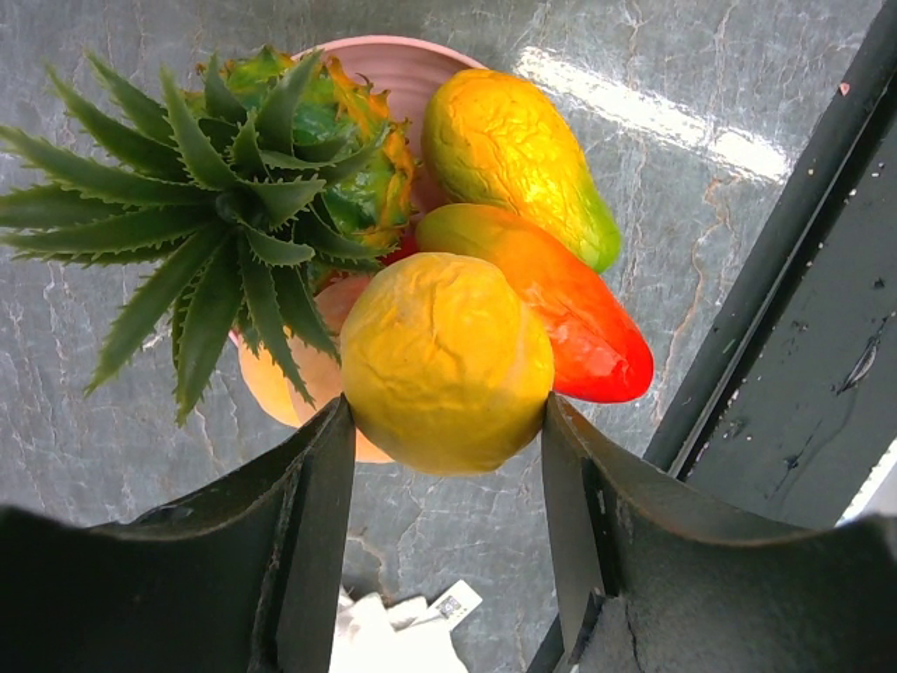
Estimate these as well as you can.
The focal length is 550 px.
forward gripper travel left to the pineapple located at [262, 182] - 5.1 centimetres
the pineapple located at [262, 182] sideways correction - left 5.3 centimetres
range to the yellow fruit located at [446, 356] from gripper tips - 2.6 centimetres
